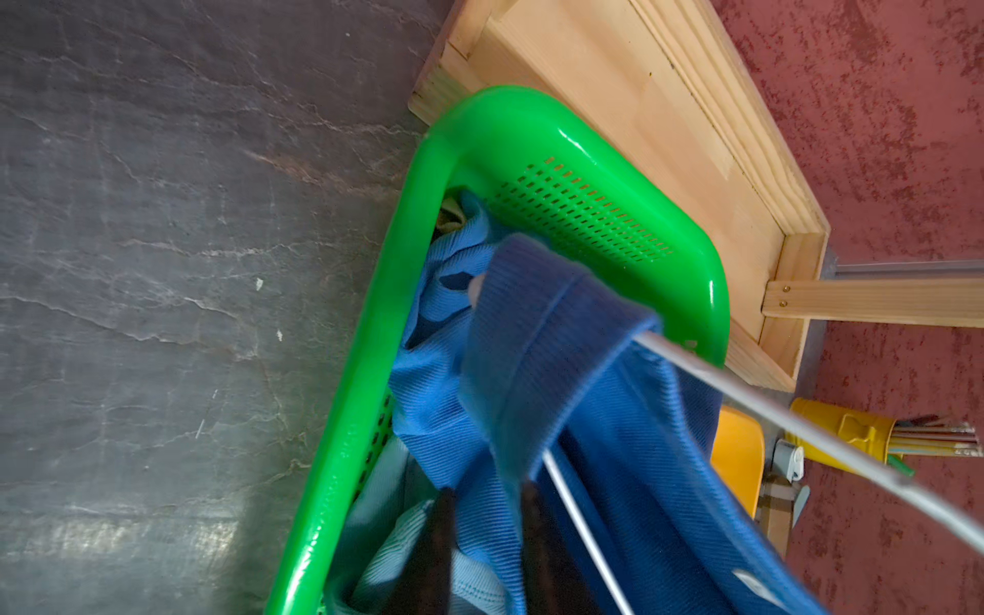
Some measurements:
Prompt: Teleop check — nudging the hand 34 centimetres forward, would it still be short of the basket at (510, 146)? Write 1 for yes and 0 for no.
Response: 0

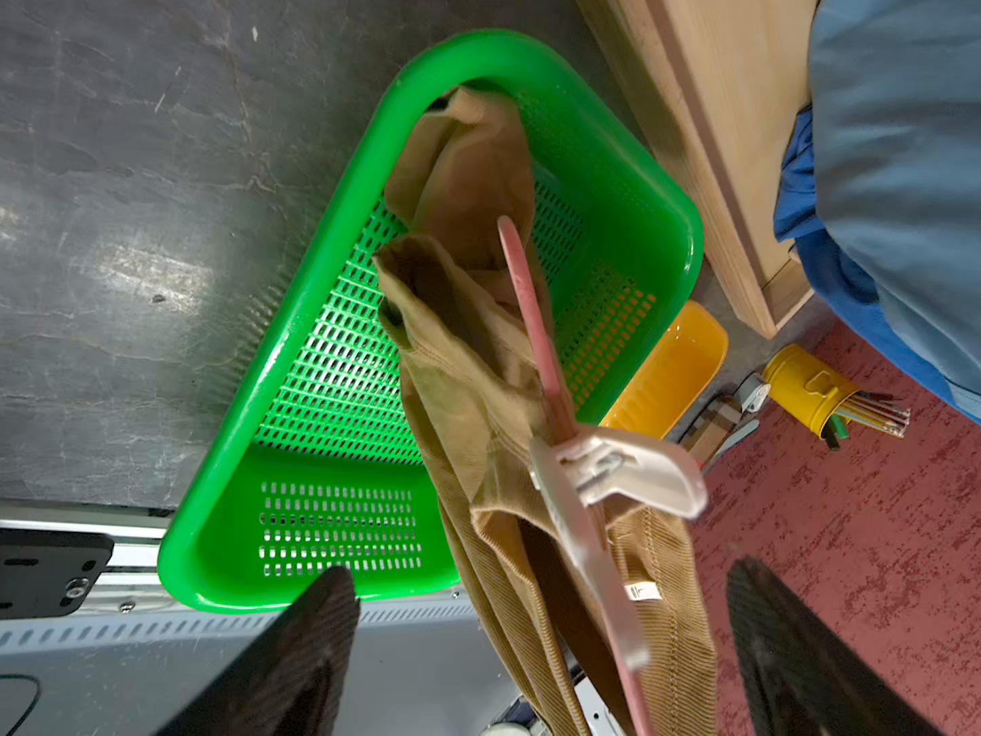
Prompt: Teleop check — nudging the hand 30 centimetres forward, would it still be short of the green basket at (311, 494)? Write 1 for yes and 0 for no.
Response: 0

